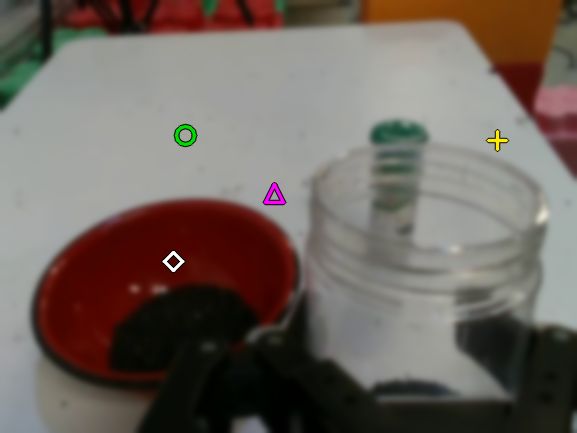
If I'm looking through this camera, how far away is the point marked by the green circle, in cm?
58.2 centimeters.
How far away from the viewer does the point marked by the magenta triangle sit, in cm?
48.7 centimeters.
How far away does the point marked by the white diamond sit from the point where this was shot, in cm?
39.3 centimeters.
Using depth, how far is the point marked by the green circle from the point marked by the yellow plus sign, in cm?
31.6 centimeters.
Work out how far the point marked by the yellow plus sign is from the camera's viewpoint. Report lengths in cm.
53.3 centimeters.
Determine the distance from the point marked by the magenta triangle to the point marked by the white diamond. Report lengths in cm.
12.9 centimeters.
